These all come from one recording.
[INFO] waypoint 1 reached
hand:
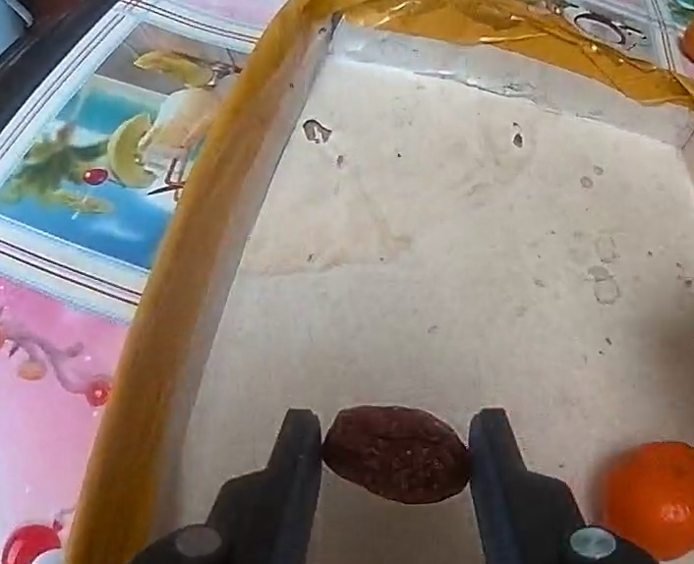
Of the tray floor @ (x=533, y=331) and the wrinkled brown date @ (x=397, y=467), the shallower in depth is the wrinkled brown date.
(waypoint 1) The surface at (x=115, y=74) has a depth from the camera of 24 centimetres.
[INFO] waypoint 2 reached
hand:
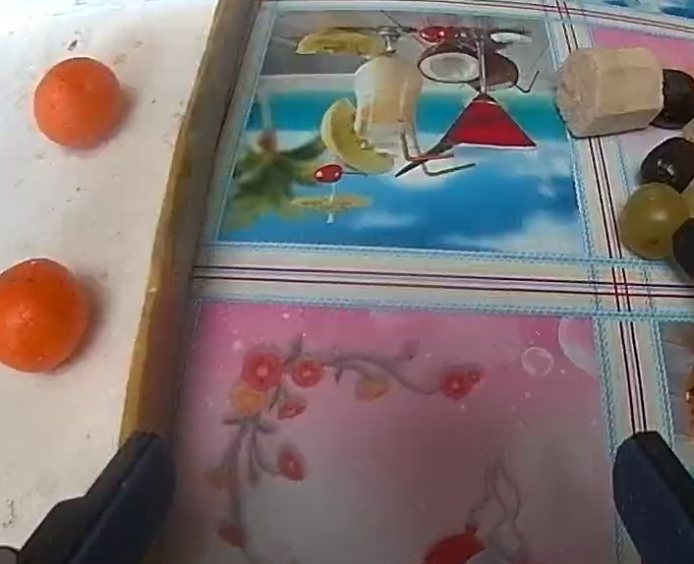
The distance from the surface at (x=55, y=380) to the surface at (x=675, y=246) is 20 centimetres.
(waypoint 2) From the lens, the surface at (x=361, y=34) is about 24 centimetres away.
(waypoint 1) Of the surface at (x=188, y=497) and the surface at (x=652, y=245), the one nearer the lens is the surface at (x=188, y=497).
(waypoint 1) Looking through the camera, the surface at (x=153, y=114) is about 23 centimetres away.
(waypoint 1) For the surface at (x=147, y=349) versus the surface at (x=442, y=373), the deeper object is the surface at (x=442, y=373).
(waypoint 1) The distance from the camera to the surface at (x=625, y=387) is 18 centimetres.
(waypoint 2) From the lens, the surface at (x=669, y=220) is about 17 centimetres away.
